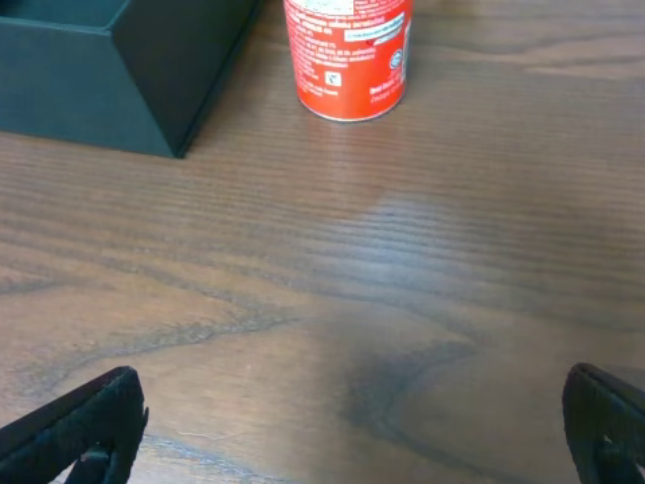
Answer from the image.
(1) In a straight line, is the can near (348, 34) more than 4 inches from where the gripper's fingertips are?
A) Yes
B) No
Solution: A
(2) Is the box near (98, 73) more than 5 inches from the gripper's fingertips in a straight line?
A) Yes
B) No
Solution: A
